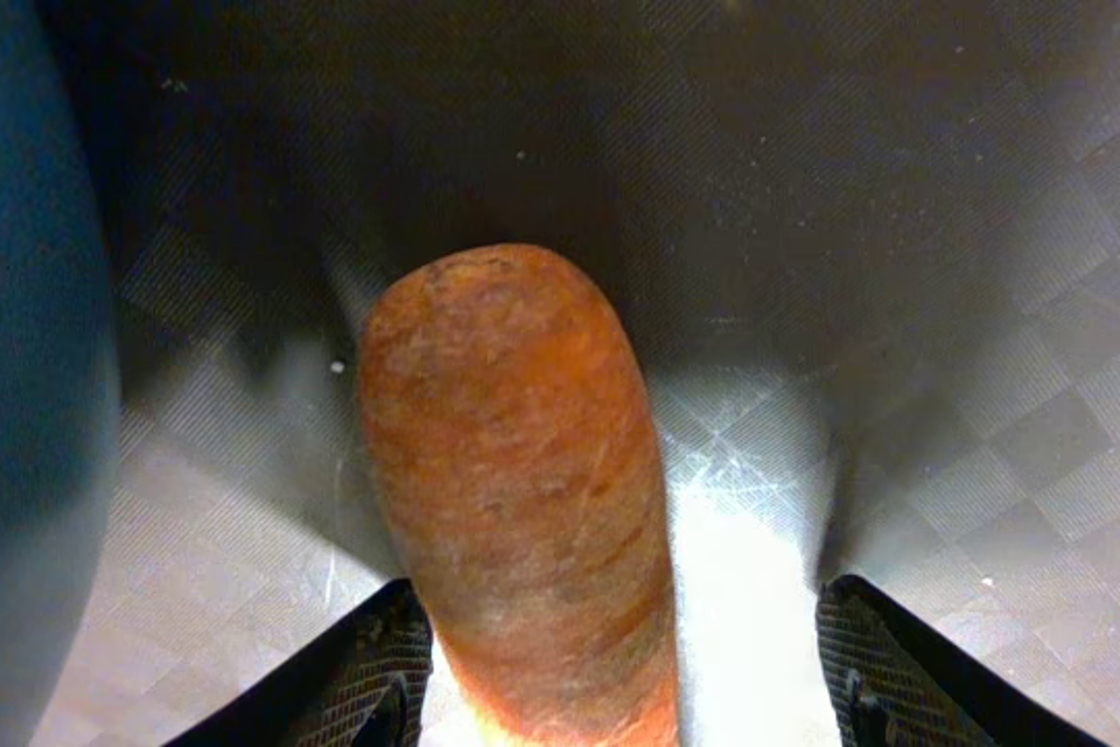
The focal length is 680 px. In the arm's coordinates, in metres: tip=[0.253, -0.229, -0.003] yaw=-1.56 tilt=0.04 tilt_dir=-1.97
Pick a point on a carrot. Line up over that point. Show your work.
Carrot: pixel (507, 418)
Going straight down, the gripper lands at: (618, 612)
Offset right in the image ≈ -0.011 m
Offset up in the image ≈ 0.041 m
Image right, in the arm's axes = (cos(yaw), sin(yaw)) = (cos(-1.56), sin(-1.56)) = (0.011, -1.000)
Image up, in the arm's axes = (-sin(yaw), cos(yaw)) = (1.000, 0.011)
Move = offset right * image right + offset up * image up = -0.011 * (0.011, -1.000) + 0.041 * (1.000, 0.011) = (0.041, 0.011) m
Target = tip + move = (0.253, -0.229) + (0.041, 0.011) = (0.294, -0.218) m
Length of the move = sqrt(0.041^2 + 0.011^2) = 0.042 m
Lined up already (within 0.02 m)? 0.042 >= 0.02, so no
